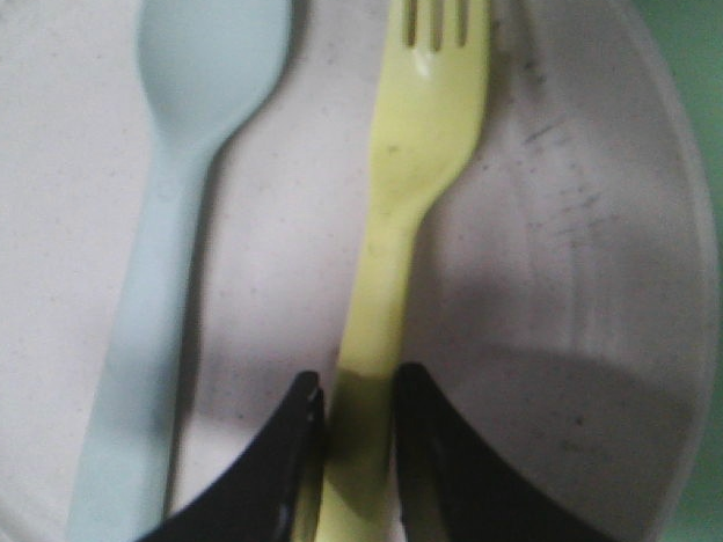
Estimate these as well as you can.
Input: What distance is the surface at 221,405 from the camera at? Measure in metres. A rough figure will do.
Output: 0.13
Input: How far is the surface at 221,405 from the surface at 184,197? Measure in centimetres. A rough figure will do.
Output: 5
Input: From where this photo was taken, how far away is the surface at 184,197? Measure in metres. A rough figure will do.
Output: 0.12
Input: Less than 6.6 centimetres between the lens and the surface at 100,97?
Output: No.
